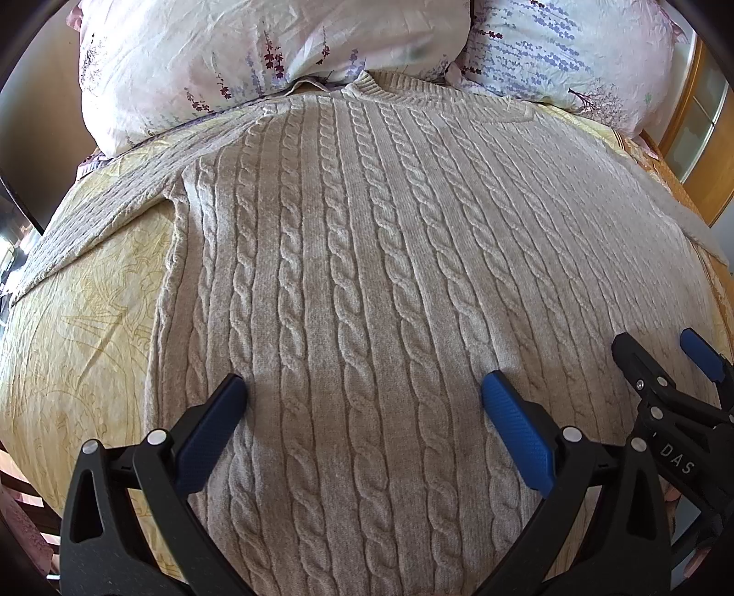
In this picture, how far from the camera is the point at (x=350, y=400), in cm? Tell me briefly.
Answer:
Seen from the camera, the point at (x=350, y=400) lies at a depth of 10.6 cm.
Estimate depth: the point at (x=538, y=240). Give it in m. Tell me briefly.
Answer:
The depth of the point at (x=538, y=240) is 0.149 m.
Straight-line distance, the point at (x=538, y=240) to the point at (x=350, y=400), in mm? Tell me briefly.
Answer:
Straight-line distance, the point at (x=538, y=240) to the point at (x=350, y=400): 144 mm.
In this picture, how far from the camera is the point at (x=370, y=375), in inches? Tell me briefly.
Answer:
The distance from the camera to the point at (x=370, y=375) is 4.4 in.
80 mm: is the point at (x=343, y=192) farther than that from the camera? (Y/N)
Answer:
Y.
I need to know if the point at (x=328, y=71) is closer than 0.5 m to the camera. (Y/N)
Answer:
Y.
